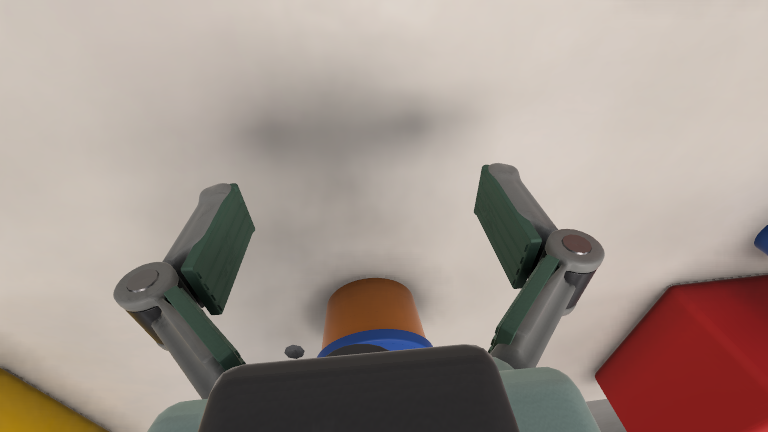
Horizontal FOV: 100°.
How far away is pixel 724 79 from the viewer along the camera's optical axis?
20.3 cm

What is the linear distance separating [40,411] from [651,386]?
0.682 m

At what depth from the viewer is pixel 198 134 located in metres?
0.190

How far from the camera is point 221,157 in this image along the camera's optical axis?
200mm

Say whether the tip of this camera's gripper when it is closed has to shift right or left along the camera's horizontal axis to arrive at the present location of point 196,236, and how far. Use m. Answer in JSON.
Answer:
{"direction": "left", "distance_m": 0.051}

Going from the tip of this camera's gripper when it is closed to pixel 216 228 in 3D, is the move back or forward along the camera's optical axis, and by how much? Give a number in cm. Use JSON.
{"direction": "back", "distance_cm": 2.8}

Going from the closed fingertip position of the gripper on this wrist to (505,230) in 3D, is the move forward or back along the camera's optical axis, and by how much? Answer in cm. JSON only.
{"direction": "back", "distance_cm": 2.4}

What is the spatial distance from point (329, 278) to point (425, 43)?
0.197m

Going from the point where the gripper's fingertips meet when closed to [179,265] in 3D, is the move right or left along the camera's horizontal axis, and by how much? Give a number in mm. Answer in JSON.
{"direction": "left", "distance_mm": 53}

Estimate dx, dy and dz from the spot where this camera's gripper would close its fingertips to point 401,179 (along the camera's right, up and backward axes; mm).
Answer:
(21, 17, -89)

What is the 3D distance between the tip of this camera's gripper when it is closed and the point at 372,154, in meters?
0.081

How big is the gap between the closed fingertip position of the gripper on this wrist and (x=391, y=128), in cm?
8.0

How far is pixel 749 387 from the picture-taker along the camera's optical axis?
280 mm

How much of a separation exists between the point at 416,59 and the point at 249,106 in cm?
9.7

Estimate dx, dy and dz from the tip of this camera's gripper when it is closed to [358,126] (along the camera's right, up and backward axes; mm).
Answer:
(-7, 47, -61)

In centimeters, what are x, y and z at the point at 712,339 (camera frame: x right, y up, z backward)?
(31.2, -11.7, -30.7)

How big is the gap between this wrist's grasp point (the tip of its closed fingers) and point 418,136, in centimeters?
8.7

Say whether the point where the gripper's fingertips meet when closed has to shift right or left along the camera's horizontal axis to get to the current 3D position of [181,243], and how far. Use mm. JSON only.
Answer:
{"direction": "left", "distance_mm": 54}

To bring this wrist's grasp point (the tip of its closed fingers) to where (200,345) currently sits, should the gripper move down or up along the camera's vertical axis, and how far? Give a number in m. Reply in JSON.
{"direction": "down", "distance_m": 0.038}

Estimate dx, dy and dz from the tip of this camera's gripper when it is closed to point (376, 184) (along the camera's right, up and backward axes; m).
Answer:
(0.003, 0.014, -0.090)
